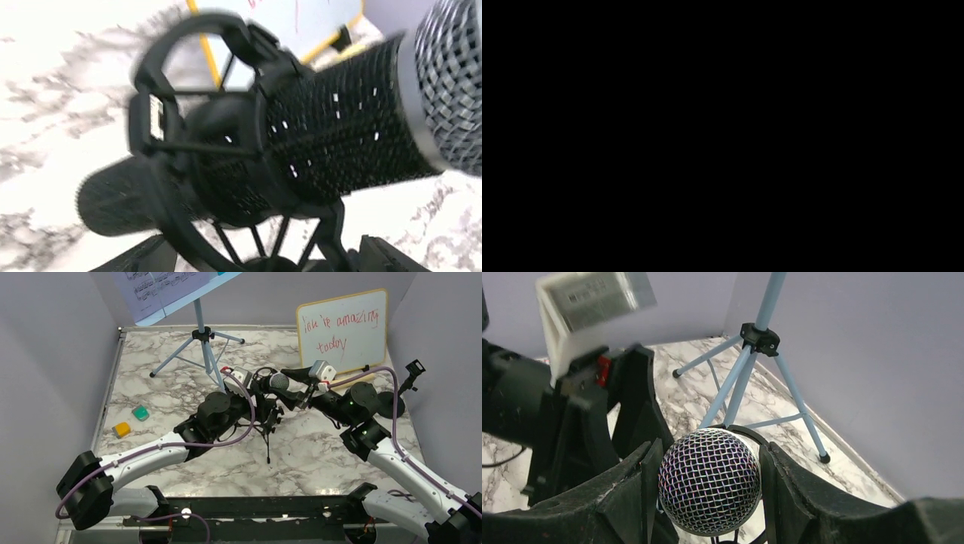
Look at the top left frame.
How far is the shock mount @ [210, 150] displaced sideways from the gripper fingers?

left: 1.7 centimetres

Compute the distance along the gripper's forward axis from the finger tips to the shock mount @ [210, 150].

1.4 centimetres

